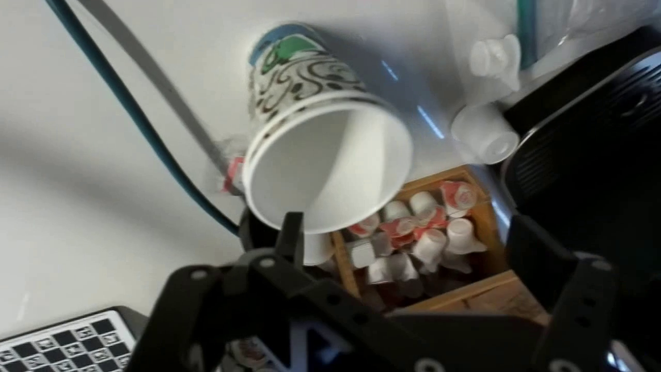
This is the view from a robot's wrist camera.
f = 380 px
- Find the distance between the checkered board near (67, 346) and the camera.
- approximately 0.423 meters
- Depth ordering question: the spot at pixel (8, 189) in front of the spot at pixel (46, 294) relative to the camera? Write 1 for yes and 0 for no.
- 1
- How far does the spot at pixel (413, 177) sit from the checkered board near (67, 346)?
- approximately 0.427 meters
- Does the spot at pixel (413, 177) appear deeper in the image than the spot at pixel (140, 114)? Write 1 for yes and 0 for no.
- 1
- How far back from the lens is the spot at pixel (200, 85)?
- approximately 0.268 meters
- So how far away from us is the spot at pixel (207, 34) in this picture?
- approximately 0.245 meters
